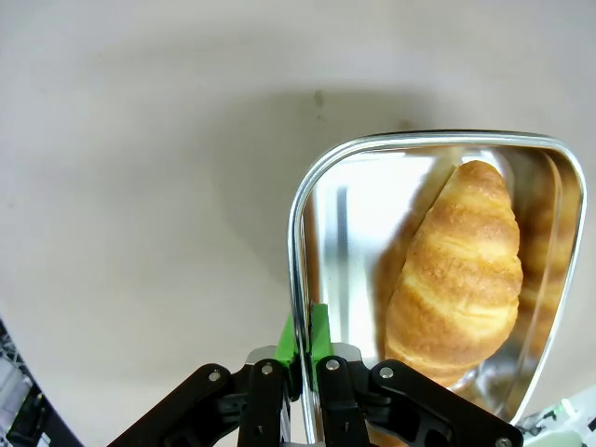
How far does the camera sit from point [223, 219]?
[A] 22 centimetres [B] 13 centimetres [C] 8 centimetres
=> A
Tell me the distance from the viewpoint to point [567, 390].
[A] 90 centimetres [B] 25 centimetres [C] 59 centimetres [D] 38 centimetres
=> D
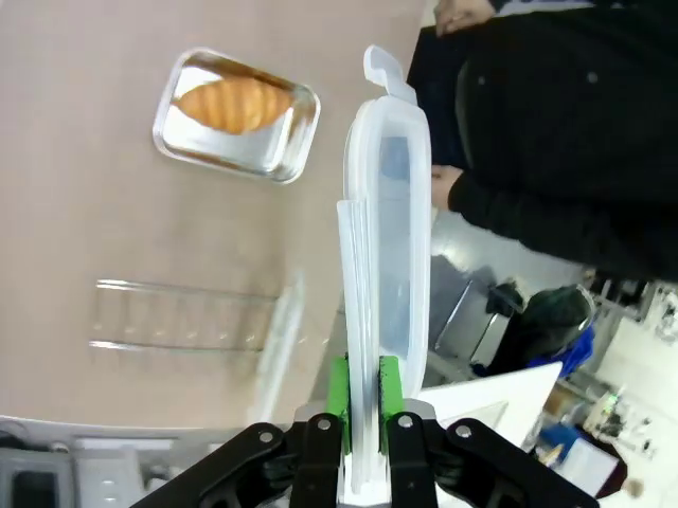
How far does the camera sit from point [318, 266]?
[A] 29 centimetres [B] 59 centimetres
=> B
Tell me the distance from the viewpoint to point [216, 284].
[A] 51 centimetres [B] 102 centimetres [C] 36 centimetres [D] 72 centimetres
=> A
